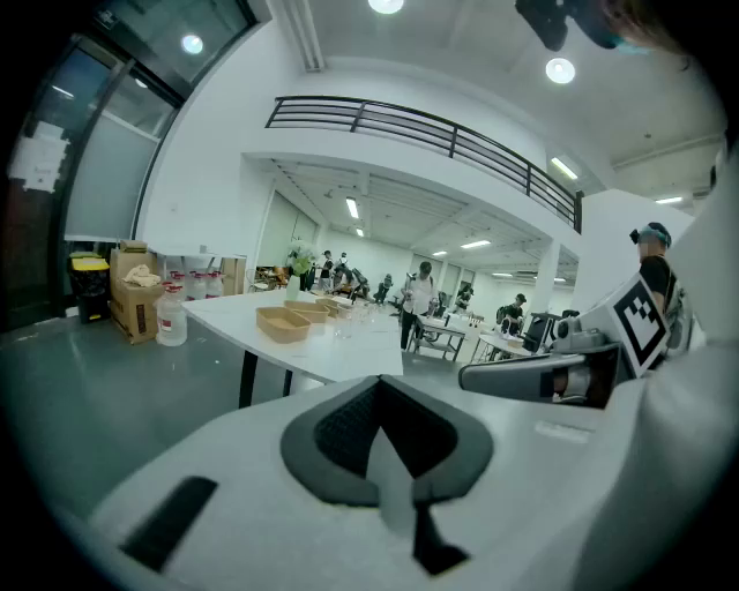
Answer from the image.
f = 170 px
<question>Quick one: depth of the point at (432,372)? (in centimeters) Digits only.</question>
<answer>202</answer>
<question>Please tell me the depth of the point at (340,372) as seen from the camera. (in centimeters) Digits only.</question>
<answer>37</answer>
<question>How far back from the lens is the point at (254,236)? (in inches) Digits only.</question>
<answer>121</answer>
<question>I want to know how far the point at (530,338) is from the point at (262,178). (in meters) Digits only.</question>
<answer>5.26</answer>
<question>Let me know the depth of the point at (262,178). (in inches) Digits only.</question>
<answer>106</answer>
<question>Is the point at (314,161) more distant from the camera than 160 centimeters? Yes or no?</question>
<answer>Yes</answer>
